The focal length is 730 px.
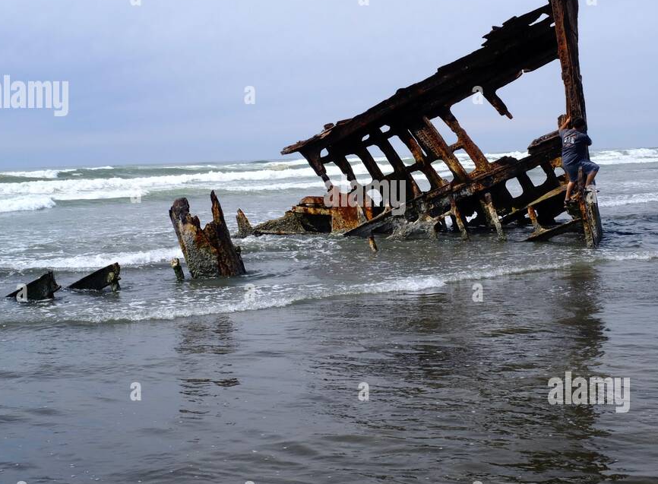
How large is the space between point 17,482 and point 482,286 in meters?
5.93

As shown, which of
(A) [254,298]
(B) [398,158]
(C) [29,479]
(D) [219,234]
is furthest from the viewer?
(B) [398,158]

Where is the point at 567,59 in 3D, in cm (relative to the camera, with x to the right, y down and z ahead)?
(355, -271, 1069)

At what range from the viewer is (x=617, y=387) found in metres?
4.39

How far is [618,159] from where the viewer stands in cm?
5547

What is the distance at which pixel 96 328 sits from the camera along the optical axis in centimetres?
724

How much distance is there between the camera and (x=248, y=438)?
3957mm

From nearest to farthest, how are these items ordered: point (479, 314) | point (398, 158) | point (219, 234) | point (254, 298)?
point (479, 314) → point (254, 298) → point (219, 234) → point (398, 158)

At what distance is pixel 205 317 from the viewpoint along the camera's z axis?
24.8 ft

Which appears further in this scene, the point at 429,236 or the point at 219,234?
the point at 429,236

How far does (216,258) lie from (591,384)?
6.52 meters

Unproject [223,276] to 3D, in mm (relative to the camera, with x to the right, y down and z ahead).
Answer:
(-1439, 467, 10162)

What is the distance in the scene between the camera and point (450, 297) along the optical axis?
25.9 feet

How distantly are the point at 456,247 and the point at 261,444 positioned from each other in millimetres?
8566

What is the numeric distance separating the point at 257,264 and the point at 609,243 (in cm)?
562

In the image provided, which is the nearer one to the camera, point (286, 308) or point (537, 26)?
point (286, 308)

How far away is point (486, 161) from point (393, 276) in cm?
425

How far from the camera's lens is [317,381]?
501 cm

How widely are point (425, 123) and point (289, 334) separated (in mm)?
7174

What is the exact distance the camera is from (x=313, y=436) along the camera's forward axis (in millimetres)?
3944

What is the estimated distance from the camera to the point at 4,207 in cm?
2587

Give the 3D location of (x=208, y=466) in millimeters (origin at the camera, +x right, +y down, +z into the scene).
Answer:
(-580, 1087, 3598)

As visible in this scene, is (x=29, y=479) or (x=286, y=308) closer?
(x=29, y=479)
